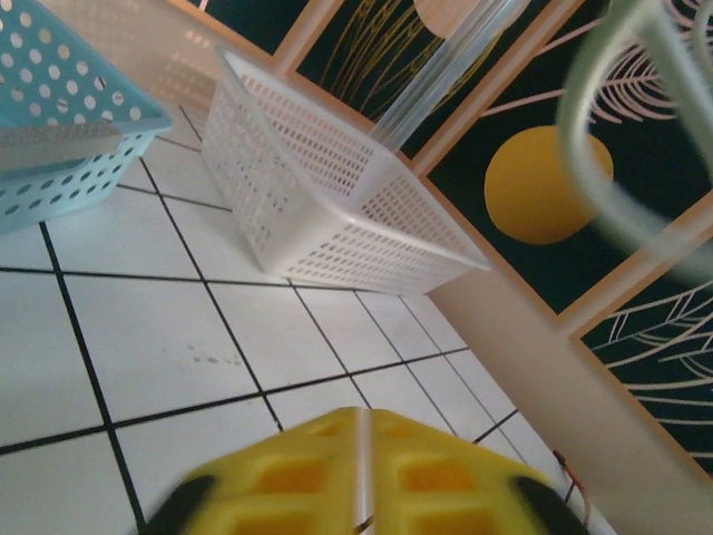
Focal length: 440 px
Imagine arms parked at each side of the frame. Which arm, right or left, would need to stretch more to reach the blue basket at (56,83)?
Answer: Right.
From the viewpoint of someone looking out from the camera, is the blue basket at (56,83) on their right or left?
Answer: Left.
